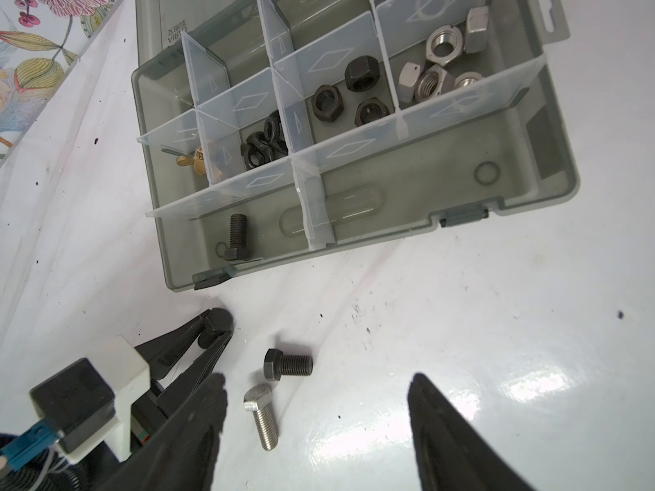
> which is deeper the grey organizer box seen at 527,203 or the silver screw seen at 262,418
the silver screw
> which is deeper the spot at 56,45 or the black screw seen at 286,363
the spot at 56,45
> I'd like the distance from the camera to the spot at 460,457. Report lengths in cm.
About 6.7 centimetres.
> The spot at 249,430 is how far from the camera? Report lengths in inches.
Its depth is about 10.9 inches.
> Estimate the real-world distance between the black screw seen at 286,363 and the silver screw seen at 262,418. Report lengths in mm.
Straight line: 57 millimetres.
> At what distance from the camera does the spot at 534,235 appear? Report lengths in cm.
Roughly 19.4 centimetres from the viewpoint.
